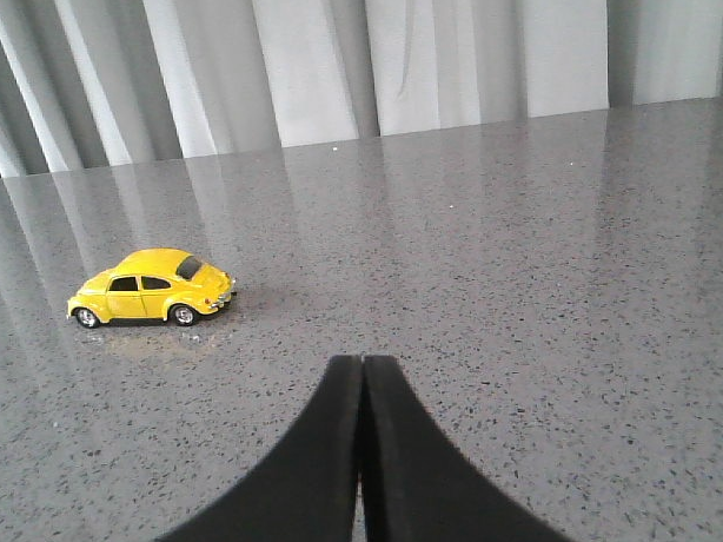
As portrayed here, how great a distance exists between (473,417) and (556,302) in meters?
0.105

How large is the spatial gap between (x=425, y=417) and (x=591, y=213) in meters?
0.372

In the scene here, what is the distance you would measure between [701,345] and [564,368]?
0.218 ft

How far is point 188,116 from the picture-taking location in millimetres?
709

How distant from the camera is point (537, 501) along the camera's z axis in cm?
21.4

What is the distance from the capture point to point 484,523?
6.3 centimetres

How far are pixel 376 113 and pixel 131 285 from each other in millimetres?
426

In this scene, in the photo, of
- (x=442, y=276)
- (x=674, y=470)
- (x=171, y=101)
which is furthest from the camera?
(x=171, y=101)

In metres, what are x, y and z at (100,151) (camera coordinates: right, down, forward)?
(-0.347, -0.159, 0.776)

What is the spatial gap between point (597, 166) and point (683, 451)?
1.078 feet

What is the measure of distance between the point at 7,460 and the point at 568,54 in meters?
0.627

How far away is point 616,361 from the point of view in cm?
27.5

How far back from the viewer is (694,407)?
0.244 m

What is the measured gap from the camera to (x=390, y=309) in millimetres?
344

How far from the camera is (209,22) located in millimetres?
666

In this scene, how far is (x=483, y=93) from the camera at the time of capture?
0.667 m

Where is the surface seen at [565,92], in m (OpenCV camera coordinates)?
(0.234, -0.204, 0.656)

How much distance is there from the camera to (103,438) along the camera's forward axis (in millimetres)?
279

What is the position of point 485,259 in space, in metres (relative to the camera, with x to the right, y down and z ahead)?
(0.083, -0.007, 0.382)

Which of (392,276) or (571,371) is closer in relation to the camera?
(571,371)

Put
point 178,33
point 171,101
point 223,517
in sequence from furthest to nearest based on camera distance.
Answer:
point 171,101, point 178,33, point 223,517

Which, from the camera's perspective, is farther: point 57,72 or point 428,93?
point 57,72

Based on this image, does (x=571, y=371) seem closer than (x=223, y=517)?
No
